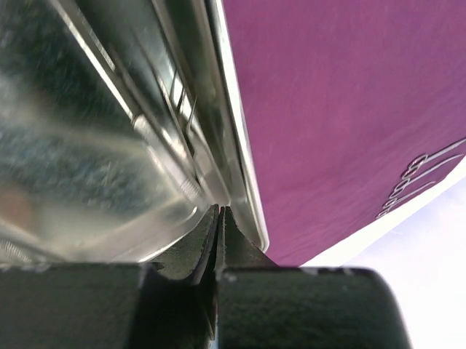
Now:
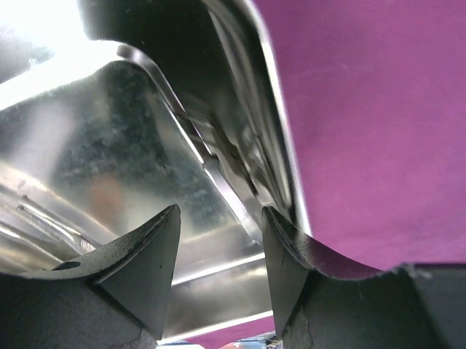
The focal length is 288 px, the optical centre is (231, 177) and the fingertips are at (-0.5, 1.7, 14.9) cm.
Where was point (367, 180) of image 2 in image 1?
[295, 127]
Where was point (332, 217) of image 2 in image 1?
[269, 170]
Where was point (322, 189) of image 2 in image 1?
[258, 140]
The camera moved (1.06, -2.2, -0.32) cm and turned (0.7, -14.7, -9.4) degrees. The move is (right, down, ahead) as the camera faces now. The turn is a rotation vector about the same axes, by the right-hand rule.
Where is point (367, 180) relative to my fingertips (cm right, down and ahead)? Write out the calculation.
Match in image 1: (295, 127)
Lens distortion: small
Without the rotation = (295, 127) rotated by (-0.7, 14.7, 9.4) degrees = (387, 144)
Disparity in y = 144 - 180 = -36 px
Pixels from centre = 144 - 177 = -33 px
Depth = (focal length * move down - pixels from centre * move ahead) / disparity = (288 * (-2.2) - (-33) * (-0.32)) / (-36) = (-633.6 - 10.56) / (-36) = -644.16 / (-36) = 17.9 cm
Right of the camera = (x - centre x) * depth / focal length = (367 - 231) * 17.9 / 288 = 8.5 cm
Down from the camera = (y - centre y) * depth / focal length = (180 - 177) * 17.9 / 288 = 0.2 cm
Offset = (right, down, depth) - fingertips = (8.5, 0.2, 17.9) - (-0.5, 1.7, 14.9) = (9.0, -1.5, 3.0) cm
Between the fingers? no
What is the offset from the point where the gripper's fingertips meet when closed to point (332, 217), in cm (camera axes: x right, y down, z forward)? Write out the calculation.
Match in image 1: (269, 170)
Lens distortion: small
Without the rotation = (269, 170) rotated by (-0.7, 14.7, 9.4) degrees = (349, 186)
Disparity in y = 186 - 217 = -31 px
Pixels from centre = 186 - 177 = 9 px
Depth = (focal length * move down - pixels from centre * move ahead) / disparity = (288 * (-2.2) - 9 * (-0.32)) / (-31) = (-633.6 - (-2.88)) / (-31) = -630.72 / (-31) = 20.3 cm
Right of the camera = (x - centre x) * depth / focal length = (332 - 231) * 20.3 / 288 = 7.1 cm
Down from the camera = (y - centre y) * depth / focal length = (217 - 177) * 20.3 / 288 = 2.8 cm
Offset = (right, down, depth) - fingertips = (7.1, 2.8, 20.3) - (-0.5, 1.7, 14.9) = (7.6, 1.1, 5.4) cm
Between the fingers? no
